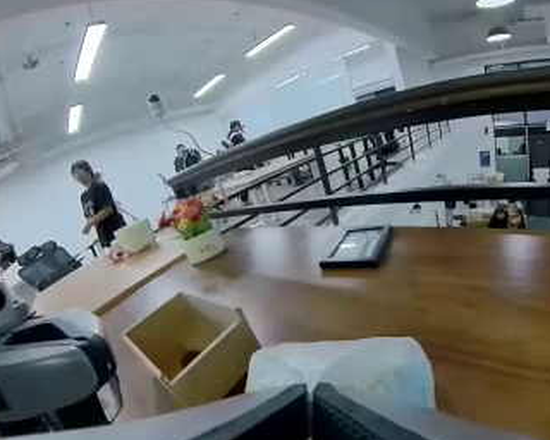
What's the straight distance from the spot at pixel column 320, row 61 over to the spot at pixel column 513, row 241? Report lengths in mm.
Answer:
5369 millimeters
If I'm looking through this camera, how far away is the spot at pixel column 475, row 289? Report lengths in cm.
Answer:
26.8 centimeters
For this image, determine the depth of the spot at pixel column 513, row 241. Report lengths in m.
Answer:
0.321 meters
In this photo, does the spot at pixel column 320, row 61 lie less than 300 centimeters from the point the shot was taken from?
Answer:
Nope
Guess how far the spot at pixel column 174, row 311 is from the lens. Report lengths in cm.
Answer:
37.6 centimeters
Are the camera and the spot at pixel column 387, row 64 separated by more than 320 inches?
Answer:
Nope
